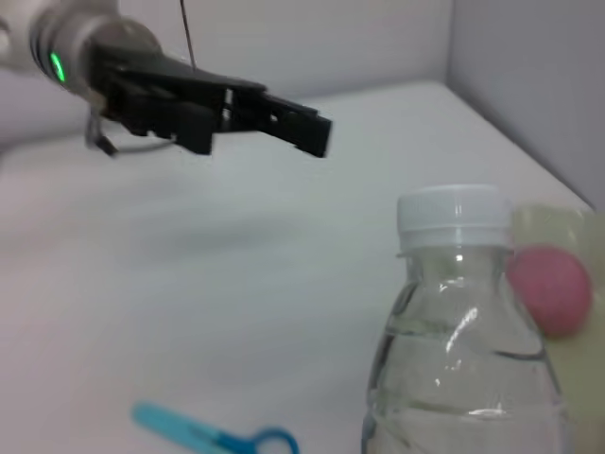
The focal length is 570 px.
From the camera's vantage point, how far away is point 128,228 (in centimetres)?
58.7

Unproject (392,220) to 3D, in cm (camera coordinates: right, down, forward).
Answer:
(8.4, -0.7, 57.5)

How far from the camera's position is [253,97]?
0.362m

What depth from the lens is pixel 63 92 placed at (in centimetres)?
72.9

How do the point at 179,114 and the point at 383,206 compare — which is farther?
the point at 383,206

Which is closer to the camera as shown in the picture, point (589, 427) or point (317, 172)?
point (589, 427)

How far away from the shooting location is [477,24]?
2.465 ft

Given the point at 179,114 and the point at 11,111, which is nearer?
the point at 179,114

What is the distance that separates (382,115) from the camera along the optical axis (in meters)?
0.766

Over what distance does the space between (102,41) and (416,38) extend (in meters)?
0.552

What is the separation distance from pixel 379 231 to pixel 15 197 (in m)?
0.408

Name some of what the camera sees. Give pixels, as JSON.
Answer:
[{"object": "bottle", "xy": [463, 323]}]

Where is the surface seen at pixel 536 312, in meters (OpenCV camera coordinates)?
(0.163, 0.060, 0.413)

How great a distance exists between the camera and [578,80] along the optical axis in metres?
0.570

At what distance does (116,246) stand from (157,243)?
40 mm

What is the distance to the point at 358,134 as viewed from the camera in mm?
727

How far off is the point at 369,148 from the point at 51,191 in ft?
1.219

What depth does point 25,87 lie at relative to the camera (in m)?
0.712
